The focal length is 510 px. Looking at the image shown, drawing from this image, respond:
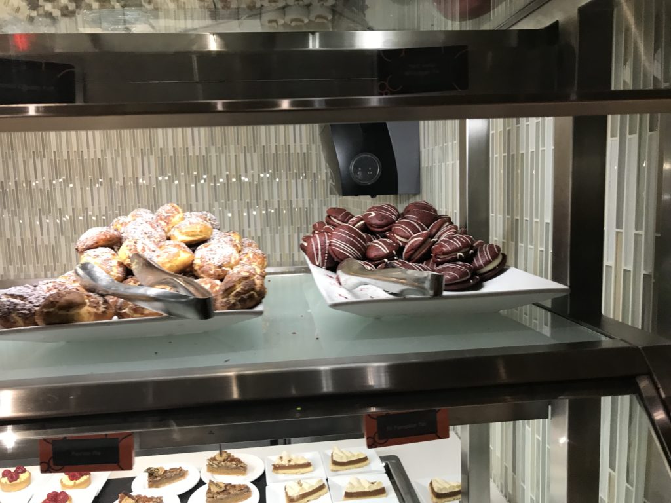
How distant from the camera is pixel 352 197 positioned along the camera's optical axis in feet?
7.73

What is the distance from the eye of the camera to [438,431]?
1.88ft

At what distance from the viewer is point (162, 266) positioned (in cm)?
78

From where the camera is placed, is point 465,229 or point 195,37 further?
point 465,229

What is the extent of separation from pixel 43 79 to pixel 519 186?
0.87 m

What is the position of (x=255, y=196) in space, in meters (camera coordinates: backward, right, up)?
(-2.29, -0.36, 0.25)

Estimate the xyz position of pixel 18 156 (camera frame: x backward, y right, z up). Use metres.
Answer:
(-2.22, -1.38, 0.42)

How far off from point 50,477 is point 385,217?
1112mm

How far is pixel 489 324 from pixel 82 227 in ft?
6.81

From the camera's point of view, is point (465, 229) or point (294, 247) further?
point (294, 247)

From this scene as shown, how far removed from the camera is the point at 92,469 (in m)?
0.54

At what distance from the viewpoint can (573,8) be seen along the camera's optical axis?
70cm

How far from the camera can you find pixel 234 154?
7.41 ft

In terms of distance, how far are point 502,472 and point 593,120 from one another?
888 millimetres

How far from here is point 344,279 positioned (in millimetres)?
775

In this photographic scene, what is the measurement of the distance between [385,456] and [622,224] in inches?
35.4

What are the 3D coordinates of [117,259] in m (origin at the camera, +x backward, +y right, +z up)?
(-0.82, -0.35, -0.01)

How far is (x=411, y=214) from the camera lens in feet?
3.33

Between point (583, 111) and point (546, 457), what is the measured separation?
0.76 meters

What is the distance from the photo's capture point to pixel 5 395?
513 millimetres

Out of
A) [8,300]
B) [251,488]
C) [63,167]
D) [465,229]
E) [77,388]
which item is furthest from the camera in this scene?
[63,167]

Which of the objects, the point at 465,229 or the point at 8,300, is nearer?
the point at 8,300

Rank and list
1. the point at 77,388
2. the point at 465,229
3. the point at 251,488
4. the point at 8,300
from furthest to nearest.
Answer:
1. the point at 251,488
2. the point at 465,229
3. the point at 8,300
4. the point at 77,388
